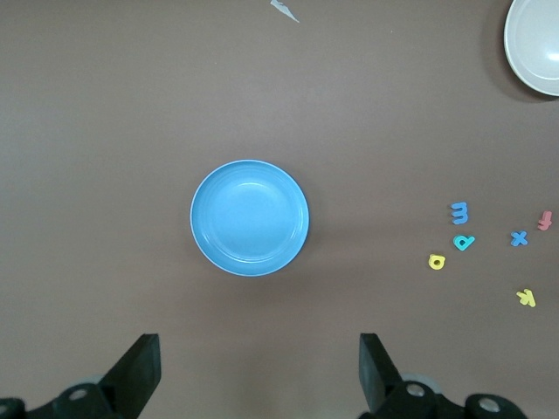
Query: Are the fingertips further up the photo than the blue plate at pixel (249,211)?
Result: No
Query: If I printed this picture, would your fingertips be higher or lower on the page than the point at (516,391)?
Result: Higher
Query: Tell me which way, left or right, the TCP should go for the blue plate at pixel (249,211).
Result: Left
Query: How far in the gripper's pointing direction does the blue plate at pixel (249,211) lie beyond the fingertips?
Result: 0.420m
